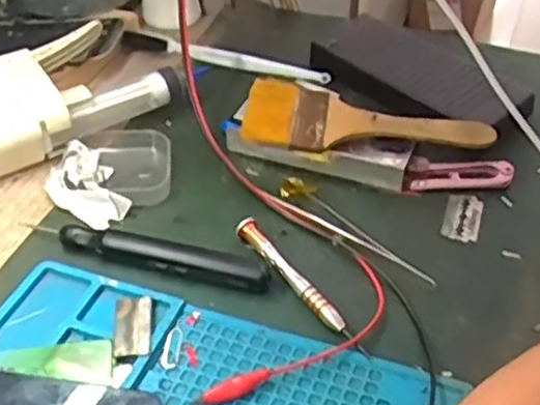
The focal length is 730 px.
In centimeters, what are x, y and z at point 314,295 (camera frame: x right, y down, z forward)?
(2.4, 5.1, 39.9)

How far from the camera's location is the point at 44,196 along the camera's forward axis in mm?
474

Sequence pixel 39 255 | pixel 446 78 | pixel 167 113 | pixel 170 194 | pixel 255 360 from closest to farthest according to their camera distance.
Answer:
pixel 255 360 → pixel 39 255 → pixel 170 194 → pixel 167 113 → pixel 446 78

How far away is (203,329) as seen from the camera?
15.33 inches

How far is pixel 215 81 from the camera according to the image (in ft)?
1.93

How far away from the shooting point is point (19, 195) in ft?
1.58

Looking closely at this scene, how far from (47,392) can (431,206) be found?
259 millimetres

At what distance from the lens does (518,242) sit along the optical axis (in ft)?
1.43

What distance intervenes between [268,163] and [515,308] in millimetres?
193

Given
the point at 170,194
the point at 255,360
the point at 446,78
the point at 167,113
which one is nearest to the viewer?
the point at 255,360

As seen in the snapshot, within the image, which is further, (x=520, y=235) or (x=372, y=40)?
(x=372, y=40)

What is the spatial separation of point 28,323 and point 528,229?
11.57 inches

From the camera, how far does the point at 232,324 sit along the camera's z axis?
0.39 metres

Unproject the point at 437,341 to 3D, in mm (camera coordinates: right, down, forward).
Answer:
(91, 75, 391)

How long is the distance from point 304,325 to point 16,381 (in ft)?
0.48

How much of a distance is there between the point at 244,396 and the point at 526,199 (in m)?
0.23

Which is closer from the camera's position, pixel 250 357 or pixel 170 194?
pixel 250 357

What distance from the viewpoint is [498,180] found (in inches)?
18.74

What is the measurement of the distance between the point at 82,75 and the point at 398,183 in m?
0.26

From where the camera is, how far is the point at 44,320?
15.54 inches

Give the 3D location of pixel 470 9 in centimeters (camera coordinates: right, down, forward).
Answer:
(62.9, -60.6, 227.6)

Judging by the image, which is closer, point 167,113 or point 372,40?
point 167,113

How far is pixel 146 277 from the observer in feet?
1.37
